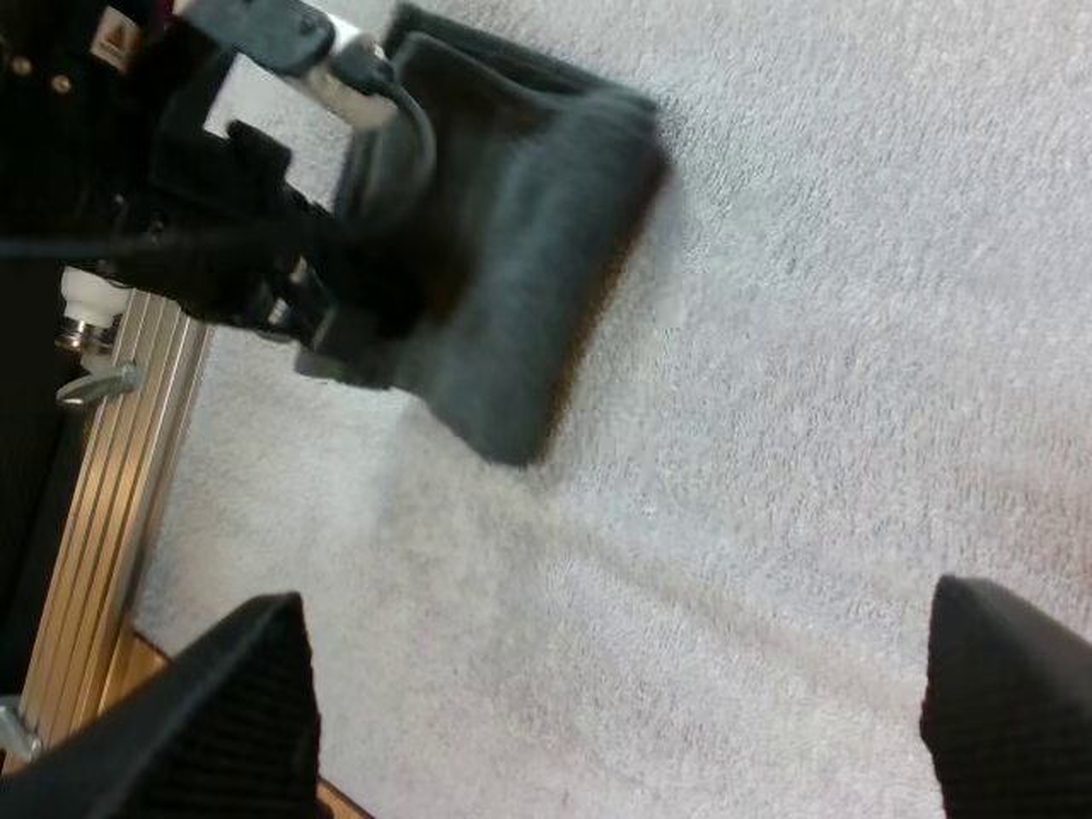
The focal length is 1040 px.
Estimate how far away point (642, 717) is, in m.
0.373
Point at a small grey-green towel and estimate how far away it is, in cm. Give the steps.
Position in the image: (548, 149)
Endpoints: (409, 390), (543, 56)
Size in pixels = sqrt((543 - 409)**2 + (390 - 56)**2) = 360 px
Actual size ~ 15.8 cm
Depth = focal length * actual size / size in pixels = 1040 * 15.8 / 360 = 45.6 cm
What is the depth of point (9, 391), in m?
1.202
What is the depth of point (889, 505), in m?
0.327
